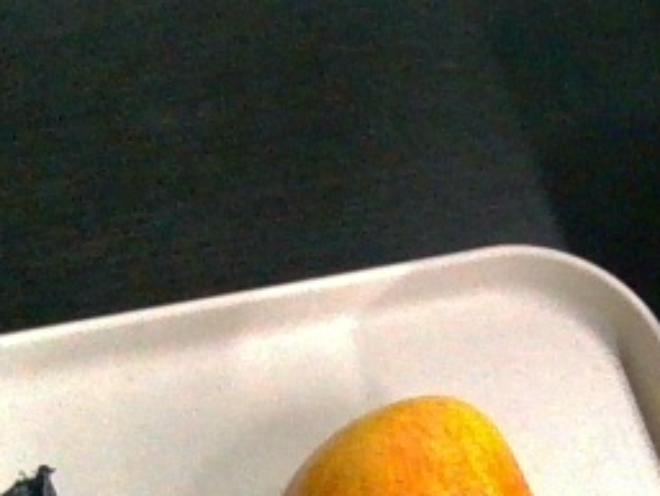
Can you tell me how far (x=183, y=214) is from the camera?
0.27m

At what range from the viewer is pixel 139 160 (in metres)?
0.28

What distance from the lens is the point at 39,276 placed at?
0.25 metres

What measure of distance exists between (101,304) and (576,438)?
115 millimetres

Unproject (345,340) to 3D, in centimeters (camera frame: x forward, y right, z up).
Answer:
(24.1, 0.4, -2.2)

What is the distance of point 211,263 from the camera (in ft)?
0.84

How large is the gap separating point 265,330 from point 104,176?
65mm

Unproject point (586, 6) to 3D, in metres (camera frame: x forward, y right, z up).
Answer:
(0.309, 0.078, 0.073)

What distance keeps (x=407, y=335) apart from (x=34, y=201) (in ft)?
0.33

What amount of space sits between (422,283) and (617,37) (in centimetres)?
11.1

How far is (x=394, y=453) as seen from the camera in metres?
0.18

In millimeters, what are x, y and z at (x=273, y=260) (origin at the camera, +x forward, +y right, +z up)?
(256, -14, -3)

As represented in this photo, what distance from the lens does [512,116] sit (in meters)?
0.28

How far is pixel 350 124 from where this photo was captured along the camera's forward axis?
28.2 cm

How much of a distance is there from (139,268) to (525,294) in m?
0.09

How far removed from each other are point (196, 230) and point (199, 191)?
0.040 ft

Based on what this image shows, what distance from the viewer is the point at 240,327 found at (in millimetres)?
240

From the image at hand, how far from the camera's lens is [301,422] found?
0.752ft
